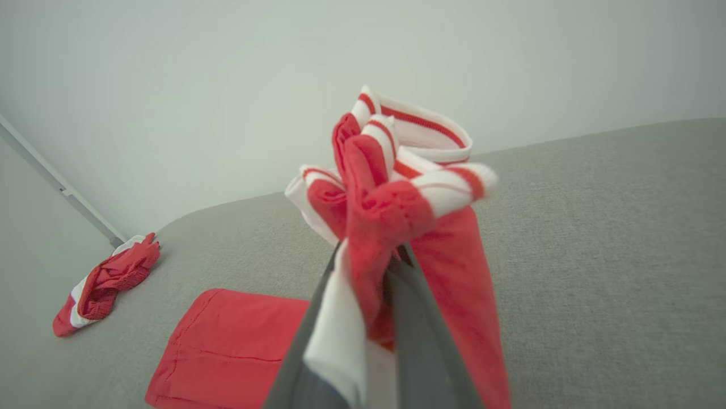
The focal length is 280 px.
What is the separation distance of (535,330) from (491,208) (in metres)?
0.13

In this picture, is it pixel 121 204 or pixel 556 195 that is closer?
pixel 556 195

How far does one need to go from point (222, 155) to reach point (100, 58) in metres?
0.35

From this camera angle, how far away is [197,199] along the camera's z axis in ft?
2.82

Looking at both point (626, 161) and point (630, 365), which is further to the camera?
point (626, 161)

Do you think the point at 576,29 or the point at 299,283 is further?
the point at 576,29

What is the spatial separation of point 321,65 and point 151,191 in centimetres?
76.8

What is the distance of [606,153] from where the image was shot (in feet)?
1.00

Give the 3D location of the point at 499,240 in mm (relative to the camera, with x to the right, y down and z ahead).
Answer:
(120, 34, 247)

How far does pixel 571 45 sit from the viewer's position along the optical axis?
390 millimetres

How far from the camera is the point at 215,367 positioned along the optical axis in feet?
0.72

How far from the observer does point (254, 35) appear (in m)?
0.51

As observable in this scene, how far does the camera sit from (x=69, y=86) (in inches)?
27.70

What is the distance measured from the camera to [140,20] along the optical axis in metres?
0.55

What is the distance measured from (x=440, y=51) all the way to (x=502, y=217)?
1.021 ft

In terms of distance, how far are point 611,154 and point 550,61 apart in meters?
0.19

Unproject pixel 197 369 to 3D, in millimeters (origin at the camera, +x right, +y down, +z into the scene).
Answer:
(-138, 139, 226)

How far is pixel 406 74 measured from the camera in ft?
1.58

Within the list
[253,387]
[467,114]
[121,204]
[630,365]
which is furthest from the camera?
[121,204]

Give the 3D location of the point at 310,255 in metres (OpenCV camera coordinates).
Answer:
(-0.061, 0.061, 0.321)

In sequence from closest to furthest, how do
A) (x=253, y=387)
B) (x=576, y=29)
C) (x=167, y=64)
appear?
(x=253, y=387) < (x=576, y=29) < (x=167, y=64)

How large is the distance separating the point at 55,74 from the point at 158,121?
312mm

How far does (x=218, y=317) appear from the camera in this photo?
0.851 feet
